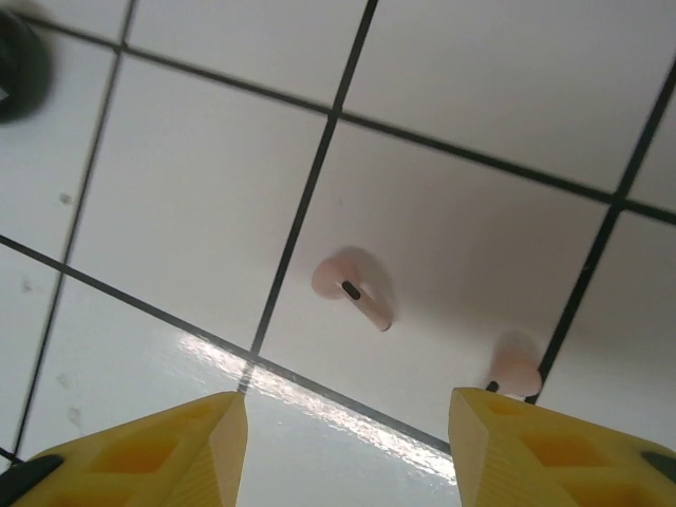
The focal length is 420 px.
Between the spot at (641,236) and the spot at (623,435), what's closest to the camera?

the spot at (623,435)

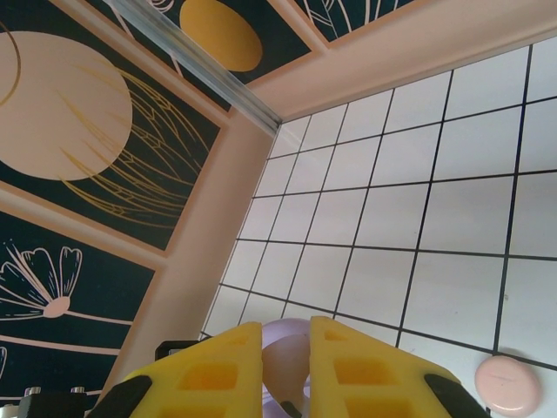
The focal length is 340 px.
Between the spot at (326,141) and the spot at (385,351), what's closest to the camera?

the spot at (385,351)

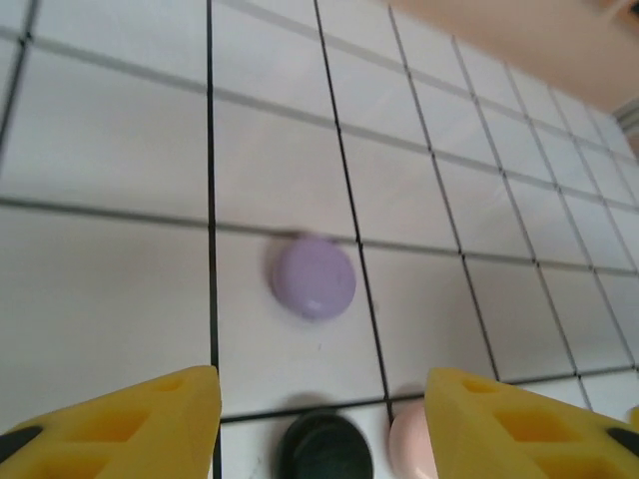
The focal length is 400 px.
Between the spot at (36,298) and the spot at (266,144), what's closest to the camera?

the spot at (36,298)

